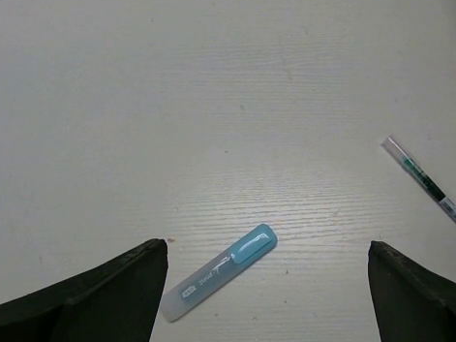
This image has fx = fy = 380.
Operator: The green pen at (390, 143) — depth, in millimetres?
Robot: 394 mm, roughly.
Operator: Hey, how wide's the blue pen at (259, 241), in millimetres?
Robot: Probably around 23 mm.
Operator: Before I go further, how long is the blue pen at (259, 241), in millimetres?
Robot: Somewhere around 119 mm.
